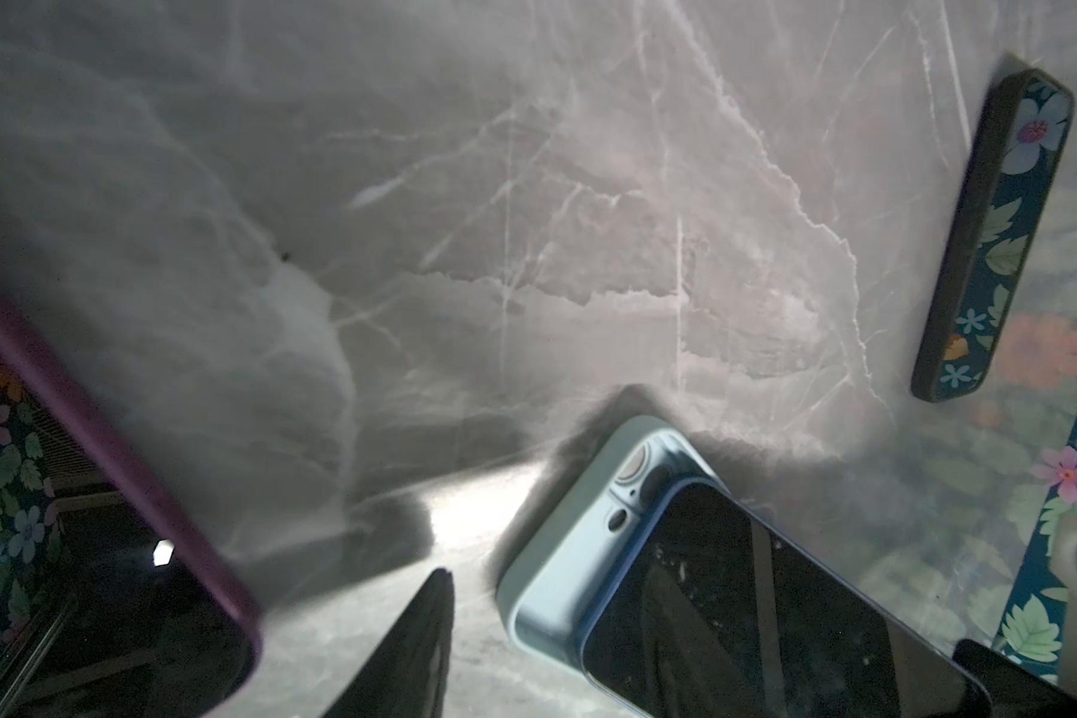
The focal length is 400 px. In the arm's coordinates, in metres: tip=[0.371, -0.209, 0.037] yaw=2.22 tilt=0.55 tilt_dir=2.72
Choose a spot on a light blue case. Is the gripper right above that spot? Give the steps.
Light blue case: at (552, 579)
Where the gripper would land: (507, 537)
Offset right in the picture ≈ 0.012 m
Offset up in the picture ≈ -0.014 m
Picture right, in the arm's axes = (cos(yaw), sin(yaw)) = (cos(2.22), sin(2.22)) = (-0.605, 0.797)
Picture up, in the arm's axes = (-sin(yaw), cos(yaw)) = (-0.797, -0.605)
Move = offset right * picture right + offset up * picture up = 0.012 * (-0.605, 0.797) + (-0.014) * (-0.797, -0.605) = (0.004, 0.018) m
Goal = tip + move = (0.371, -0.209) + (0.004, 0.018) = (0.375, -0.191) m
Distance to move = sqrt(0.004^2 + 0.018^2) = 0.018 m
Lined up (within 0.02 m)? 0.018 < 0.02, so yes
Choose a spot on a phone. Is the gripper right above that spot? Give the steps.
Phone: at (688, 614)
Where the gripper would land: (507, 537)
Offset right in the picture ≈ 0.017 m
Offset up in the picture ≈ 0.009 m, ignoring height (the point only appears below the landing spot because of the viewpoint)
Picture right, in the arm's axes = (cos(yaw), sin(yaw)) = (cos(2.22), sin(2.22)) = (-0.605, 0.797)
Picture up, in the arm's axes = (-sin(yaw), cos(yaw)) = (-0.797, -0.605)
Move = offset right * picture right + offset up * picture up = 0.017 * (-0.605, 0.797) + 0.009 * (-0.797, -0.605) = (-0.017, 0.008) m
Goal = tip + move = (0.371, -0.209) + (-0.017, 0.008) = (0.354, -0.201) m
Distance to move = sqrt((-0.017)^2 + 0.008^2) = 0.019 m
Lined up (within 0.02 m)? 0.019 < 0.02, so yes
